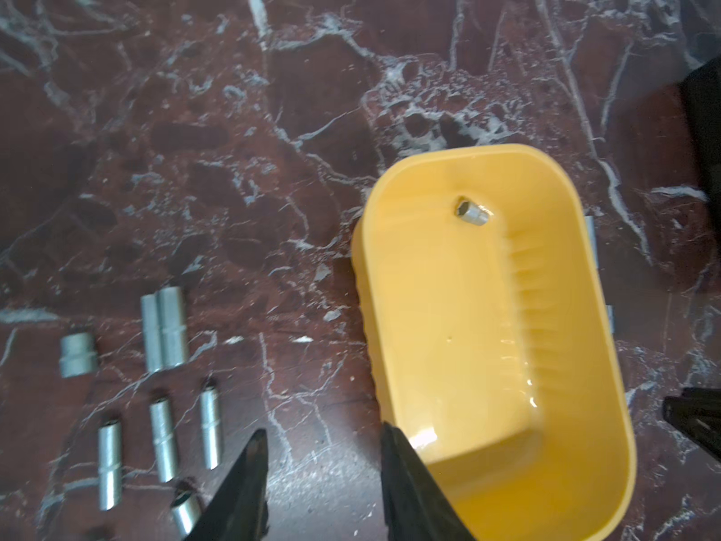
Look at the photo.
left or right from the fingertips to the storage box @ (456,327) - Right.
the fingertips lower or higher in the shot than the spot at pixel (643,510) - Higher.
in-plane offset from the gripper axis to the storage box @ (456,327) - Right 10.7 centimeters / down 6.5 centimeters.
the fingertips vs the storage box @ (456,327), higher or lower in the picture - Lower.
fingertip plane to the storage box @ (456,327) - 14.1 centimeters.
